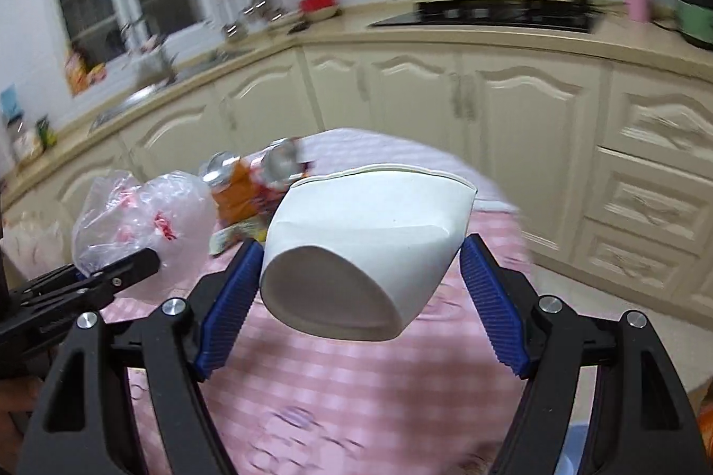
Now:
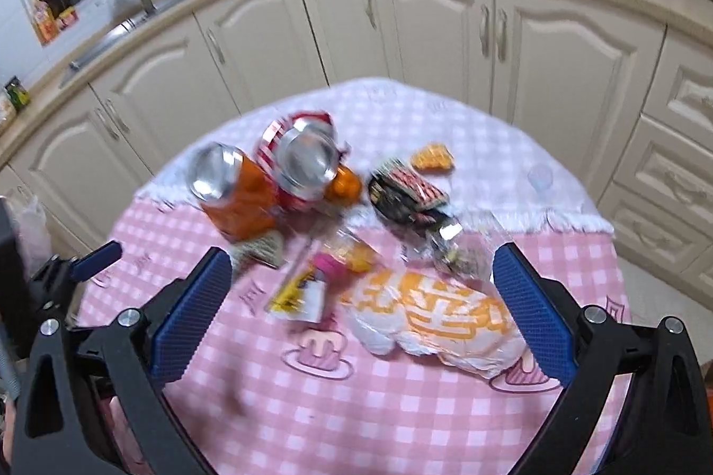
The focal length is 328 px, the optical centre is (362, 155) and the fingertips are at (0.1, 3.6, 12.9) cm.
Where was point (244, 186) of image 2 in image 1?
[236, 178]
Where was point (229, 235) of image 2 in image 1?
[225, 221]
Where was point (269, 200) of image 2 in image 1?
[253, 194]
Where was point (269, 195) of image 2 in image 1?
[254, 190]
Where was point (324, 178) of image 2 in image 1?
[291, 176]
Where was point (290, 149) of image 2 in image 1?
[269, 156]
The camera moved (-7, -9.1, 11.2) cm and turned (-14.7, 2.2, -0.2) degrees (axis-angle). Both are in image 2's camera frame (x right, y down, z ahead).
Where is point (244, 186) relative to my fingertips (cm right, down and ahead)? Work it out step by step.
Match in image 1: (236, 178)
Lens distortion: small
Without the rotation = (236, 178) rotated by (14.7, -2.2, 0.2) degrees = (219, 92)
Disparity in y = 92 − 186 = -94 px
Pixels from centre = 92 − 155 = -63 px
Depth = (focal length × move down − pixels from centre × move ahead) ÷ disparity = (328 × (-9.1) − (-63) × 11.2) ÷ (-94) = (-2984.8 − (-705.6)) ÷ (-94) = -2279.2 ÷ (-94) = 24.2 cm
Right of the camera ≈ -9.2 cm
Down from the camera ≈ 2.3 cm
From the fingertips = (right, down, depth) − fingertips = (-9.2, 2.3, 24.2) − (0.1, 3.6, 12.9) = (-9.3, -1.3, 11.3) cm
Is that point where the fingertips would close? no
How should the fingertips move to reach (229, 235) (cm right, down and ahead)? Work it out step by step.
Match in image 1: (225, 221)
Lens distortion: small
Without the rotation = (225, 221) rotated by (14.7, -2.2, 0.2) degrees = (212, 136)
Disparity in y = 136 − 235 = -99 px
Pixels from centre = 136 − 155 = -19 px
Depth = (focal length × move down − pixels from centre × move ahead) ÷ disparity = (328 × (-9.1) − (-19) × 11.2) ÷ (-99) = (-2984.8 − (-212.8)) ÷ (-99) = -2772 ÷ (-99) = 28.0 cm
Right of the camera ≈ -12.4 cm
Down from the camera ≈ 7.4 cm
From the fingertips = (right, down, depth) − fingertips = (-12.4, 7.4, 28.0) − (0.1, 3.6, 12.9) = (-12.5, 3.8, 15.1) cm
Is that point where the fingertips would close? no
